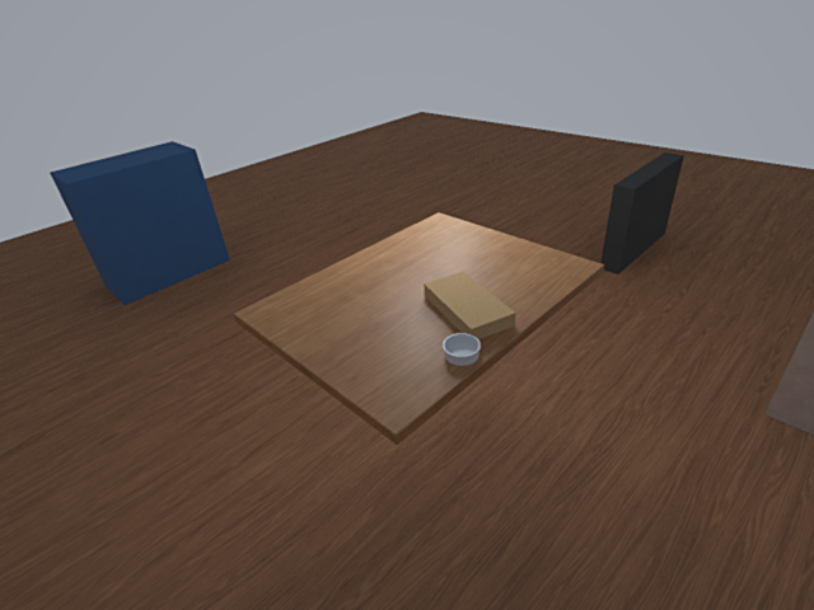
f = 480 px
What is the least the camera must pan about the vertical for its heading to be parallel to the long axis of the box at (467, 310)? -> About 23 deg
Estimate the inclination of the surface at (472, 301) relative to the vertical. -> About 90 deg
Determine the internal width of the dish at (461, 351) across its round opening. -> About 7.5 cm
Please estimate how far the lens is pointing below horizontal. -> About 34 deg
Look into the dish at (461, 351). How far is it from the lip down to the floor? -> About 2.1 cm
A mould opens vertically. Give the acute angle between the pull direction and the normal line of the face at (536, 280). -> About 0 deg
